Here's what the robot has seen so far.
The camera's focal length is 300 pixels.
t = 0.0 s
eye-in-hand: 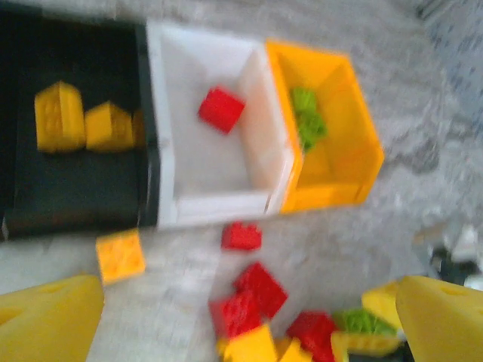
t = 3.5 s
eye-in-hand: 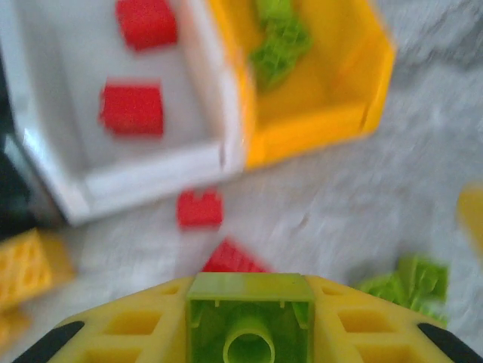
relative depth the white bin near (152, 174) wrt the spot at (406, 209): -7.4 centimetres
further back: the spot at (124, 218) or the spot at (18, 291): the spot at (124, 218)
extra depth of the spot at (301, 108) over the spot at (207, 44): 8.7 centimetres
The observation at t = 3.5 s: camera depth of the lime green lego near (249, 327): 7.2 centimetres
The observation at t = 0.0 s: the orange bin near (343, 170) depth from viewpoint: 37.2 centimetres
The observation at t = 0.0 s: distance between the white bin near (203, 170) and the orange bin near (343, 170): 17.7 centimetres
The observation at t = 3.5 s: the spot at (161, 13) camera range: 23.5 centimetres
